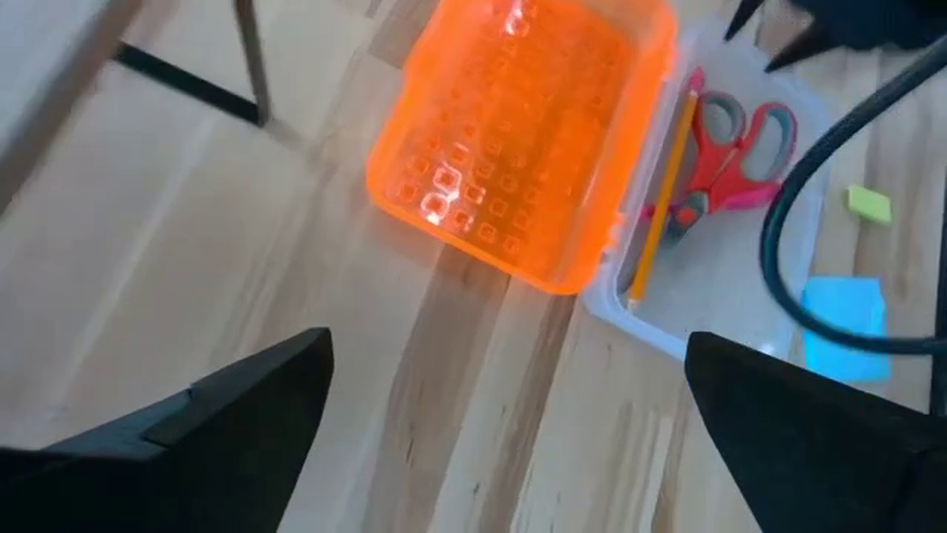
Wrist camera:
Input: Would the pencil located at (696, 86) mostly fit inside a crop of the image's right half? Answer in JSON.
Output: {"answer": "yes"}
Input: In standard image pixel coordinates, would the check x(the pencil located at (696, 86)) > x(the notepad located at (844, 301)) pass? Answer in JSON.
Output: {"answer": "no"}
